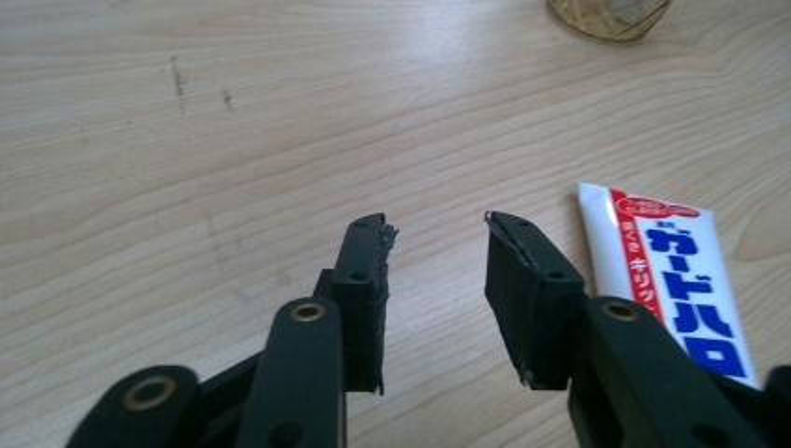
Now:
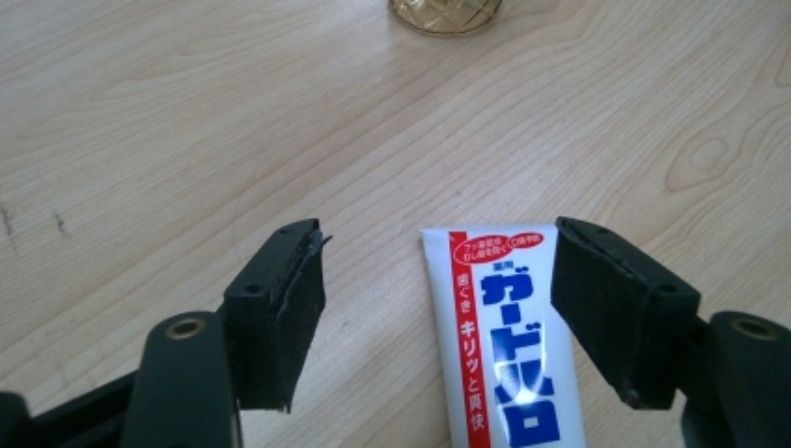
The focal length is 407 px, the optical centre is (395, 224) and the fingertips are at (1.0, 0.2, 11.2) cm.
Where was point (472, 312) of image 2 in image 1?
[642, 253]
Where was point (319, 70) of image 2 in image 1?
[481, 38]
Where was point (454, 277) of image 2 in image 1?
[618, 222]
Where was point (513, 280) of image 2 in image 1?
[677, 238]
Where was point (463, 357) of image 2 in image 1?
[635, 287]
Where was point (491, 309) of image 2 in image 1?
[659, 254]
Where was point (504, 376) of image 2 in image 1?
[680, 311]
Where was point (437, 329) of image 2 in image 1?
[594, 261]
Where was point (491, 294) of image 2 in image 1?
[657, 243]
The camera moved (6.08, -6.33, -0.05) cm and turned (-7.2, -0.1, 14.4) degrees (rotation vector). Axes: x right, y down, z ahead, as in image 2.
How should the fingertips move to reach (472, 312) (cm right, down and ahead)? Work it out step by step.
In image 1: (642, 253)
Lens distortion: small
Without the rotation = (642, 253) rotated by (7.2, 0.1, -14.4) degrees = (638, 139)
Disparity in y = 139 - 312 = -173 px
Pixels from centre = 139 - 224 = -85 px
Depth = (focal length * move down - pixels from centre * move ahead) / disparity = (407 * (-6.33) - (-85) * (-0.05)) / (-173) = (-2576.31 - 4.25) / (-173) = -2580.56 / (-173) = 14.9 cm
Right of the camera = (x - centre x) * depth / focal length = (472 - 395) * 14.9 / 407 = 2.8 cm
Down from the camera = (y - centre y) * depth / focal length = (312 - 224) * 14.9 / 407 = 3.2 cm
From the fingertips = (right, down, depth) - fingertips = (2.8, 3.2, 14.9) - (1.0, 0.2, 11.2) = (1.8, 3.0, 3.7) cm
If I closed now, would that point be between the fingertips? no
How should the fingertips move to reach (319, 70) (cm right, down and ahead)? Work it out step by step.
In image 1: (481, 38)
Lens distortion: small
Without the rotation = (481, 38) rotated by (7.2, 0.1, -14.4) degrees = (429, -45)
Disparity in y = -45 - 70 = -115 px
Pixels from centre = -45 - 224 = -269 px
Depth = (focal length * move down - pixels from centre * move ahead) / disparity = (407 * (-6.33) - (-269) * (-0.05)) / (-115) = (-2576.31 - 13.45) / (-115) = -2589.76 / (-115) = 22.5 cm
Right of the camera = (x - centre x) * depth / focal length = (319 - 395) * 22.5 / 407 = -4.2 cm
Down from the camera = (y - centre y) * depth / focal length = (70 - 224) * 22.5 / 407 = -8.5 cm
From the fingertips = (right, down, depth) - fingertips = (-4.2, -8.5, 22.5) - (1.0, 0.2, 11.2) = (-5.2, -8.7, 11.3) cm
If I closed now, would that point be between the fingertips? no
